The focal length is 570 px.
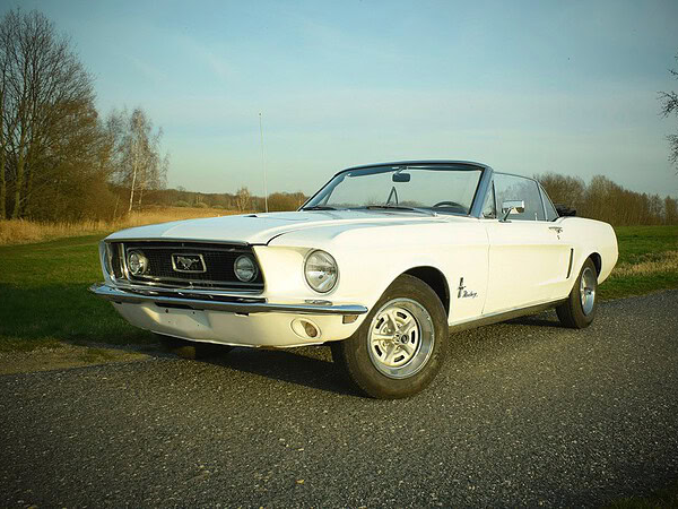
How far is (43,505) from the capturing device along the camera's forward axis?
2.25 metres

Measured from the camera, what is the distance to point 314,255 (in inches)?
126

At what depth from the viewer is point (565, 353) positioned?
4715 millimetres

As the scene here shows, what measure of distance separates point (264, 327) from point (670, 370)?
3048mm

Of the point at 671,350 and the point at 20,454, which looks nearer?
the point at 20,454

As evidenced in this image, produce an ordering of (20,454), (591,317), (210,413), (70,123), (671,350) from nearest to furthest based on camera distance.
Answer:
(20,454) < (210,413) < (671,350) < (591,317) < (70,123)

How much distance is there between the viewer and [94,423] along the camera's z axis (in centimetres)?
316

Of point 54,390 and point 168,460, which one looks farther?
point 54,390

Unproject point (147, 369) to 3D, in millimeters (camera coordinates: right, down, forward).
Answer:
(-1428, 857, 4294)

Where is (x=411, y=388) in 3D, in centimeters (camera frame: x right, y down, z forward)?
(45, 83, 351)

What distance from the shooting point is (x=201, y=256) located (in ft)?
11.4

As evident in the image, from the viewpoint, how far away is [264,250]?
3.16m

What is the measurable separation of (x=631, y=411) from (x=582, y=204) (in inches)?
1638

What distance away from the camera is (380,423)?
312cm

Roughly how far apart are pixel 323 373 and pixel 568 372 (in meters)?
1.79

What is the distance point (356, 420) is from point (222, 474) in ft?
2.96

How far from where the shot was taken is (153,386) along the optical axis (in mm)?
3842

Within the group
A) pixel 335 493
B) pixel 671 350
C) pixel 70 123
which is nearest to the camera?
pixel 335 493

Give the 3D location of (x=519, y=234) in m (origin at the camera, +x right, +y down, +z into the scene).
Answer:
(1.49, -0.16, 4.64)

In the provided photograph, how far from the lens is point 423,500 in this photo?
225 cm

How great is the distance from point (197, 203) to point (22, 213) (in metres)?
22.4

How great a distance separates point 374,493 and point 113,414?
1746 millimetres

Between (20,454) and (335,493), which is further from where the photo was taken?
(20,454)
